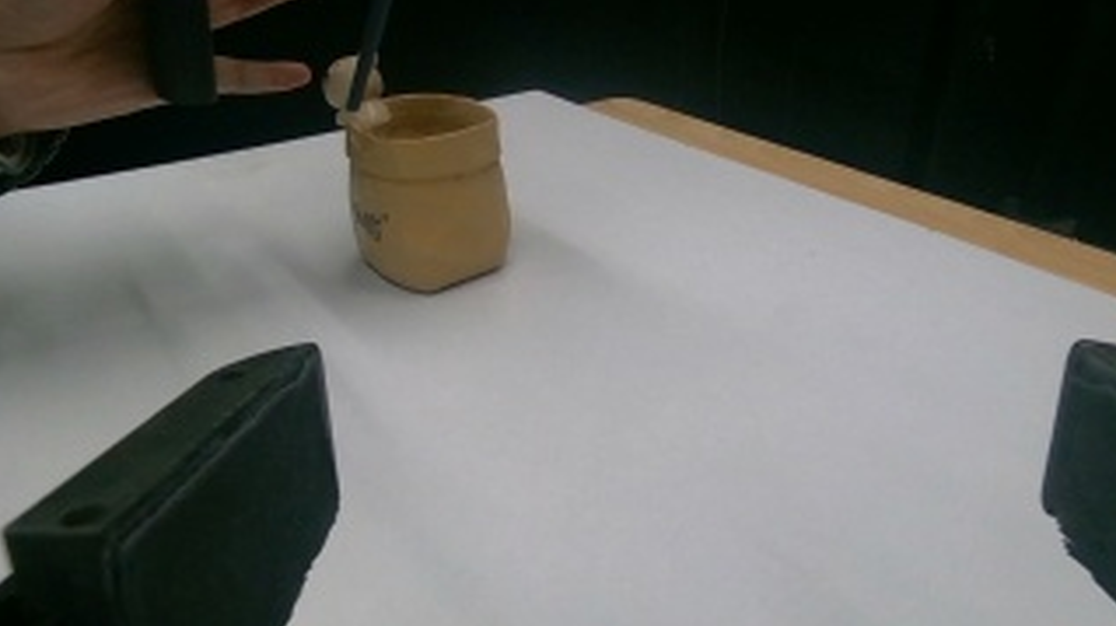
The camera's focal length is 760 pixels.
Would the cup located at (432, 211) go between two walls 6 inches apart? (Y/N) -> Y.
